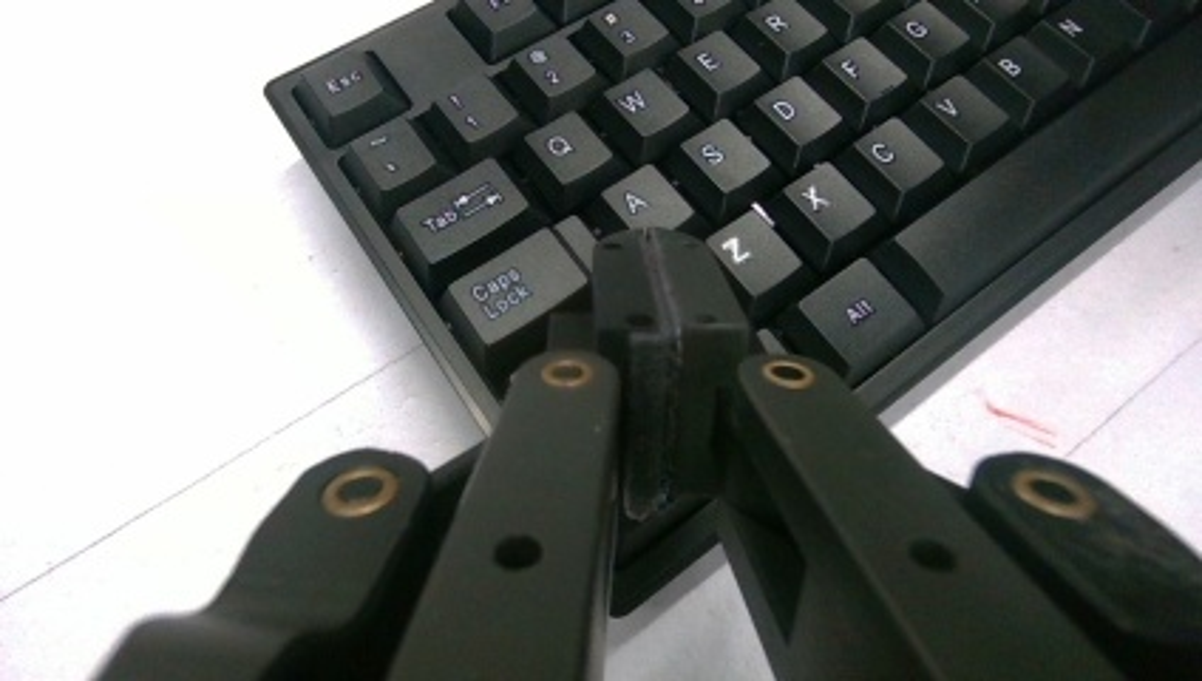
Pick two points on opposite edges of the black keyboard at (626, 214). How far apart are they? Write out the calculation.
Physical span ≈ 15.4 cm
Opposite edges: (344, 214), (1126, 214)
Span in the image = 1126 - 344 = 782 px
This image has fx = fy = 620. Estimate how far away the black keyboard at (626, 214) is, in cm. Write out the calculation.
Distance = focal length · physical span / span in the image = 620 · 15.4 / 782 = 12.2 cm
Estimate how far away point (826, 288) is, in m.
0.11
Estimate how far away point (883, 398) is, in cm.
10.6
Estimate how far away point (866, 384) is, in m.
0.11
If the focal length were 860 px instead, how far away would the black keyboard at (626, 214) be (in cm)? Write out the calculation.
Distance = focal length · physical span / span in the image = 860 · 15.4 / 782 = 16.9 cm
